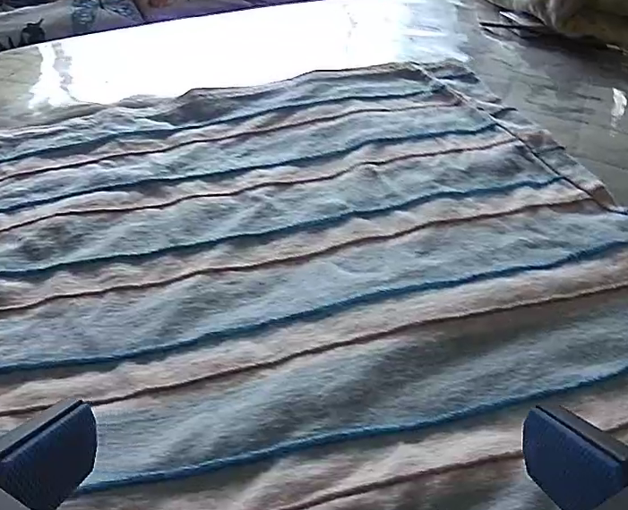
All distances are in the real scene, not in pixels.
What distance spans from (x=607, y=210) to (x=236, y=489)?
23.2 centimetres

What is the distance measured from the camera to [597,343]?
0.24 meters

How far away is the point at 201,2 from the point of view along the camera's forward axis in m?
1.74

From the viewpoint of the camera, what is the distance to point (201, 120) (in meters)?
0.42

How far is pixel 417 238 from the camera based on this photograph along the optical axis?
303 mm

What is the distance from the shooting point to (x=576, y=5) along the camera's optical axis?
0.54 m

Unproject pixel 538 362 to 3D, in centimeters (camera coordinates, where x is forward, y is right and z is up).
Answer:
(23.5, 8.3, -4.0)

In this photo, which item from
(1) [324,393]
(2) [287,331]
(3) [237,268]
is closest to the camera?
(1) [324,393]

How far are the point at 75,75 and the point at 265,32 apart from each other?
17.5cm

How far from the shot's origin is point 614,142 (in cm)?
39.2

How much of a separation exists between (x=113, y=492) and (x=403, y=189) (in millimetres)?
215

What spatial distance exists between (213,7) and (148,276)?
1.64 metres

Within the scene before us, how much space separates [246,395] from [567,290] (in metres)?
0.14

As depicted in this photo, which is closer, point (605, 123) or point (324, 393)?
point (324, 393)

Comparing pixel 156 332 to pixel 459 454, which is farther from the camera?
pixel 156 332

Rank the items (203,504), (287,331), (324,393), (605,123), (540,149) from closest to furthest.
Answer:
(203,504) → (324,393) → (287,331) → (540,149) → (605,123)

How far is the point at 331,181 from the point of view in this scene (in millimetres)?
350

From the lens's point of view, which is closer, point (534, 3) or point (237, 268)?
point (237, 268)

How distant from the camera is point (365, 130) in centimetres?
39.9

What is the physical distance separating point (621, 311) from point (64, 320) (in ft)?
0.76

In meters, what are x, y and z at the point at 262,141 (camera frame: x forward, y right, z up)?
(0.394, -0.031, 0.068)

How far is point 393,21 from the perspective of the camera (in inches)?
23.41

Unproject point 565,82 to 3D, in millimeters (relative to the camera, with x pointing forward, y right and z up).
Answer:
(478, 195, 133)
